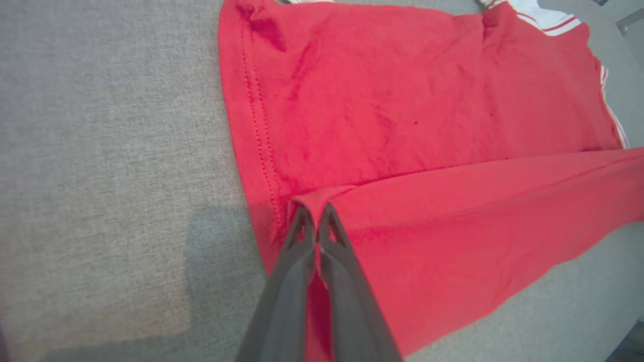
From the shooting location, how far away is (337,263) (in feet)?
0.24

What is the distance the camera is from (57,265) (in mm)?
89

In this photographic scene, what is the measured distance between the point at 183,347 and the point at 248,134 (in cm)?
9.8

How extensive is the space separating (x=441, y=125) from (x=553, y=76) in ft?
0.53

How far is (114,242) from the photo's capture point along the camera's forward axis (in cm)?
9.7

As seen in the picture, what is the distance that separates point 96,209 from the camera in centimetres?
9.7

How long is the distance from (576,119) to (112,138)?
0.36 metres

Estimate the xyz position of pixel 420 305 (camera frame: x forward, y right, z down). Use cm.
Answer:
(13.9, 5.6, 6.5)

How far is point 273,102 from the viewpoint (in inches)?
5.07

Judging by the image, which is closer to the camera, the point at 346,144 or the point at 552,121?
the point at 346,144

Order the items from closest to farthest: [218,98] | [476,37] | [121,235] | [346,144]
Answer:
[121,235], [218,98], [346,144], [476,37]

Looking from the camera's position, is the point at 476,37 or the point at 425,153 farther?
the point at 476,37

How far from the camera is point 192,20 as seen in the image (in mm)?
128

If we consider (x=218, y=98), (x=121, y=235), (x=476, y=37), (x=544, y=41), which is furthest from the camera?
(x=544, y=41)

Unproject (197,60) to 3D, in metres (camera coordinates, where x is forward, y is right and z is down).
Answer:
(0.123, -0.064, -0.067)

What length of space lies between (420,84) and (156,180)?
165 millimetres

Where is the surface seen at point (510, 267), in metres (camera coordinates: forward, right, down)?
(0.167, 0.132, 0.054)

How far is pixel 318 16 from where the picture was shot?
0.14 metres

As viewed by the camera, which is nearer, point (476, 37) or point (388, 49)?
point (388, 49)

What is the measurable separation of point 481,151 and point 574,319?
18.6 centimetres

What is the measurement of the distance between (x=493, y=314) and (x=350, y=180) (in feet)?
0.46

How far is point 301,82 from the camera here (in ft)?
0.45

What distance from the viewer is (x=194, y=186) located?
0.365ft
